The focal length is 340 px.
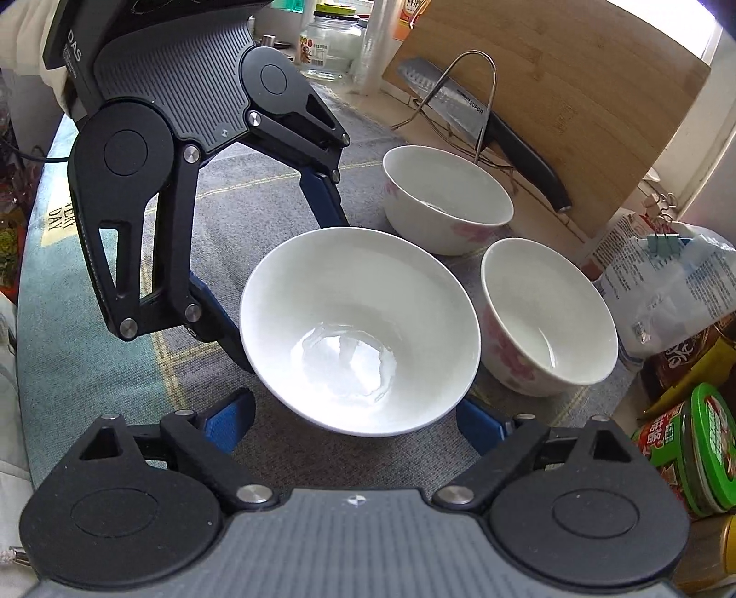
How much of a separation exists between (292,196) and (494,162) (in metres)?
0.208

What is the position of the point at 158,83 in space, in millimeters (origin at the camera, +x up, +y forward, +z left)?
(90, 92, 77)

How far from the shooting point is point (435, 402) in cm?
13.1

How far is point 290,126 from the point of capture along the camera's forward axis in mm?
157

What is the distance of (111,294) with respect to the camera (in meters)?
0.094

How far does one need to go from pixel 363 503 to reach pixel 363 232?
0.136m

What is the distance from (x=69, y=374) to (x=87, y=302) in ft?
0.173

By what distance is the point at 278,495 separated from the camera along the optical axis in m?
0.055

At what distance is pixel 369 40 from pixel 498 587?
599 mm

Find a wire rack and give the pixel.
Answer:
[493, 86]

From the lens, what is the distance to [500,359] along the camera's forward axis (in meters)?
0.174

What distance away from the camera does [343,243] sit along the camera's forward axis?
0.167m

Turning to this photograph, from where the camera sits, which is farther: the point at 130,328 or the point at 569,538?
the point at 130,328

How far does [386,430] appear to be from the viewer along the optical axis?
0.119 meters

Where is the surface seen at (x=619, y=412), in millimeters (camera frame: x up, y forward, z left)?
(-78, 211, -214)

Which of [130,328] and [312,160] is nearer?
[130,328]

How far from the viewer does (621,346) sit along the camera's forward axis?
23.2 cm

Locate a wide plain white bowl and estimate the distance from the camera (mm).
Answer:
(359,331), 175 mm

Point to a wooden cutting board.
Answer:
[552,92]

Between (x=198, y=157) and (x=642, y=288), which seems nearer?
(x=198, y=157)
